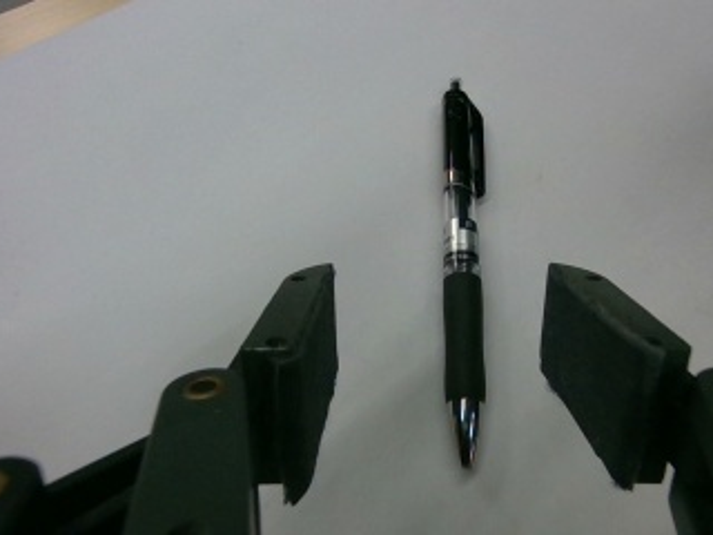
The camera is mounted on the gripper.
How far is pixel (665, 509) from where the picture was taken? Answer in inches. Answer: ~4.5 inches
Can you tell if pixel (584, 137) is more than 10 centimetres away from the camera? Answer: Yes
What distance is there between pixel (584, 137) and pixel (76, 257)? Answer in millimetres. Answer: ~198 millimetres
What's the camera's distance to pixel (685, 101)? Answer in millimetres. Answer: ~188 millimetres
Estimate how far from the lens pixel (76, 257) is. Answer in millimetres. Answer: ~185 millimetres
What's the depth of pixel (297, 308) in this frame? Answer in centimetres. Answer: ~8.5 centimetres
